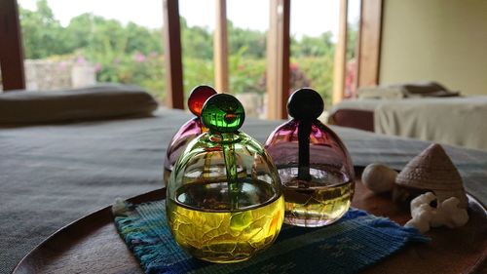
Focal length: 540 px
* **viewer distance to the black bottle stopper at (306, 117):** 44.1 centimeters
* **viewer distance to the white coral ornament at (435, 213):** 43.3 centimeters
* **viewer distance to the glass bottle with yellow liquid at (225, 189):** 38.6 centimeters
